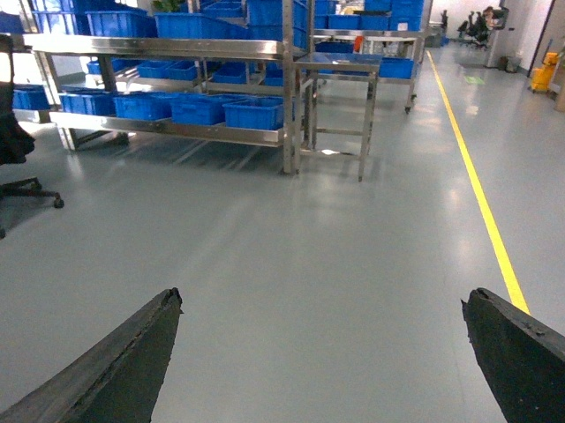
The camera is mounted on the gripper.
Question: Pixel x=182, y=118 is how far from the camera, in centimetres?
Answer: Approximately 250.7 centimetres

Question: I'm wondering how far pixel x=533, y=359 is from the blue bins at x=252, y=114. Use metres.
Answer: Approximately 2.368 metres

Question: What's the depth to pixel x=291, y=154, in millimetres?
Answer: Approximately 2517 millimetres

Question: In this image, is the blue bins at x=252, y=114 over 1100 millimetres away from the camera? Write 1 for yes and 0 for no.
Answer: 1

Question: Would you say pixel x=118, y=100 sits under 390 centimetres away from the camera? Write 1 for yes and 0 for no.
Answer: 1

